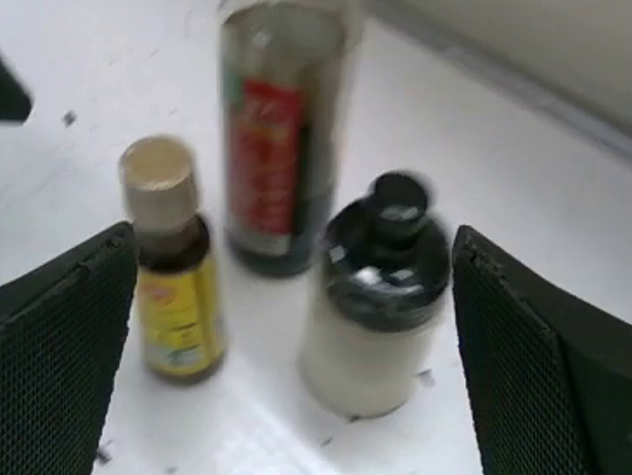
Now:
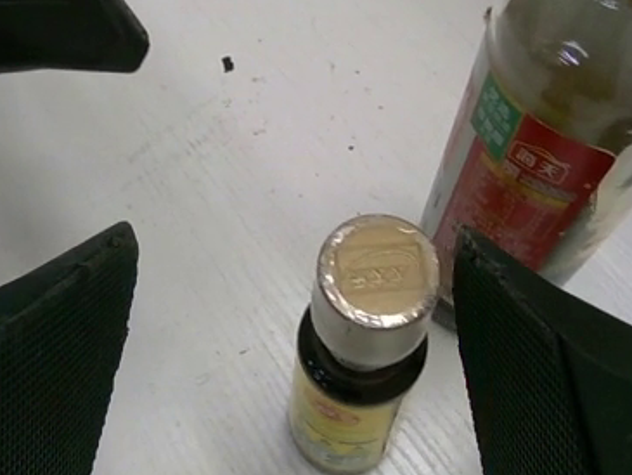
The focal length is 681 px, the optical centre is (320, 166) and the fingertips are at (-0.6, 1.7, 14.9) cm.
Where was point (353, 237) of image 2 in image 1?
[139, 149]
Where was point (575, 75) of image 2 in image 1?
[270, 48]
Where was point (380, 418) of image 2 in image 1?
[189, 292]
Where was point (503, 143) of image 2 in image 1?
[244, 103]
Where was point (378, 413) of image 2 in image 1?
[185, 283]
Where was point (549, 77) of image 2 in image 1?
[258, 54]
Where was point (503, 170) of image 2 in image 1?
[247, 123]
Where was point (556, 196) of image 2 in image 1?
[282, 128]
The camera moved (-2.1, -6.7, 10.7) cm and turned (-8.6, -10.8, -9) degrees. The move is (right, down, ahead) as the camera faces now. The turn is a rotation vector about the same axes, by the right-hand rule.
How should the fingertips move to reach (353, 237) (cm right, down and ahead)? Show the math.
In image 1: (139, 149)
Lens distortion: small
Corrected for the turn = (139, 149) rotated by (8.6, 10.8, 9) degrees = (282, 30)
Shift in y = 30 - 237 = -207 px
Pixels from centre = 30 - 166 = -136 px
Depth = (focal length * move down - pixels from centre * move ahead) / shift = (681 * (-6.7) - (-136) * 10.7) / (-207) = (-4562.7 - (-1455.2)) / (-207) = -3107.5 / (-207) = 15.0 cm
Right of the camera = (x - centre x) * depth / focal length = (353 - 320) * 15.0 / 681 = 0.7 cm
Down from the camera = (y - centre y) * depth / focal length = (237 - 166) * 15.0 / 681 = 1.6 cm
From the fingertips = (right, down, depth) - fingertips = (0.7, 1.6, 15.0) - (-0.6, 1.7, 14.9) = (1.3, -0.1, 0.1) cm
Would the fingertips close on that exact spot? yes
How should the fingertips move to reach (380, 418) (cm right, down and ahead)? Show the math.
In image 1: (189, 292)
Lens distortion: small
Corrected for the turn = (189, 292) rotated by (8.6, 10.8, 9) degrees = (310, 176)
Shift in y = 176 - 418 = -242 px
Pixels from centre = 176 - 166 = 10 px
Depth = (focal length * move down - pixels from centre * move ahead) / shift = (681 * (-6.7) - 10 * 10.7) / (-242) = (-4562.7 - 107) / (-242) = -4669.7 / (-242) = 19.3 cm
Right of the camera = (x - centre x) * depth / focal length = (380 - 320) * 19.3 / 681 = 1.7 cm
Down from the camera = (y - centre y) * depth / focal length = (418 - 166) * 19.3 / 681 = 7.1 cm
From the fingertips = (right, down, depth) - fingertips = (1.7, 7.1, 19.3) - (-0.6, 1.7, 14.9) = (2.3, 5.4, 4.4) cm
Would the fingertips close on that exact spot? no
